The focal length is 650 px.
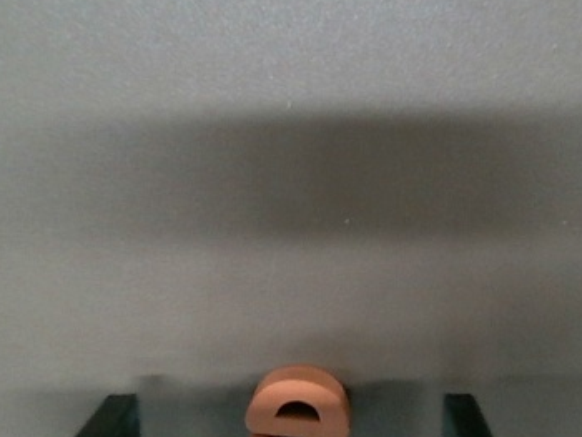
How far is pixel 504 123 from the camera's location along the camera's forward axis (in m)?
0.140

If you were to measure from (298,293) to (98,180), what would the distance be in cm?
5.3

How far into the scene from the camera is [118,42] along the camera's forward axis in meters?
0.143

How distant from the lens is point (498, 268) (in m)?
0.149

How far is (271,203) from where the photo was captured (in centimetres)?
15.0

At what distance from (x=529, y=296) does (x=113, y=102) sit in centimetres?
10.6

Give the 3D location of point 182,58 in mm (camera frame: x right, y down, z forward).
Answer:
(-24, -36, 143)

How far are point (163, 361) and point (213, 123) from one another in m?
0.060

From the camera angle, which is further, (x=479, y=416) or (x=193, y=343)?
(x=193, y=343)

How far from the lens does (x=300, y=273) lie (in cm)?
15.4

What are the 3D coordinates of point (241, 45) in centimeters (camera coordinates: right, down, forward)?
(-1.1, -3.8, 14.1)

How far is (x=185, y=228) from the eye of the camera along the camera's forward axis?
0.153 m

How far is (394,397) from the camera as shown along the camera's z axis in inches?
6.29

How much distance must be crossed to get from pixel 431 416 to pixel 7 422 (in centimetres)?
10.7

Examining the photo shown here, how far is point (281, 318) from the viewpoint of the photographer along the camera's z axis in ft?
0.515

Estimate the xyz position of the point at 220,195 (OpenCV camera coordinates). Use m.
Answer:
(-0.016, -0.006, 0.150)

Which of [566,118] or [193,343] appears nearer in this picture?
[566,118]

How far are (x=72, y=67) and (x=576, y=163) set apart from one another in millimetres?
116

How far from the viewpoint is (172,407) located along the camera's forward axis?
0.166 m

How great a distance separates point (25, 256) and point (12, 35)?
52 mm
